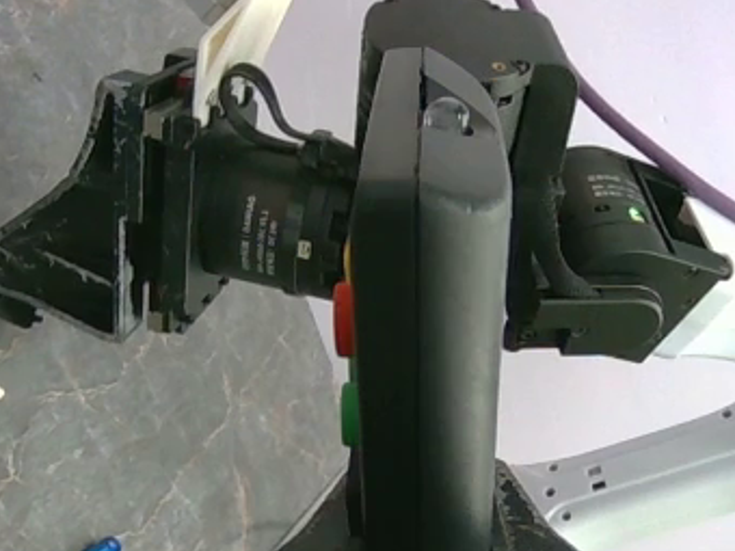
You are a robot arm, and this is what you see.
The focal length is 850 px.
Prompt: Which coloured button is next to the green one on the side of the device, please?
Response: The red button

Prompt: From the camera's point of view, is pixel x=39, y=530 more than 20 cm away? Reply YES or NO.
Response: YES.

Prompt: How far back from the lens is the remote control at x=426, y=394? Round it.
Response: 8 cm.

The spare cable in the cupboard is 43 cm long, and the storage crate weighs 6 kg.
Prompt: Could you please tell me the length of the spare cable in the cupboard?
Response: The spare cable in the cupboard is 43 cm long.

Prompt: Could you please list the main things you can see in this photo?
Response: I can see a dark handheld device with coloured buttons, black robotic arm parts with cables, a white surface, a grey metal piece with holes, and a grey veined floor.

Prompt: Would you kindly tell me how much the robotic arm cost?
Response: I'm sorry, but the photo can't show what the robotic arm cost.

Prompt: At what distance from the camera does pixel x=327, y=420 appear? Round it.
Response: 74 cm.

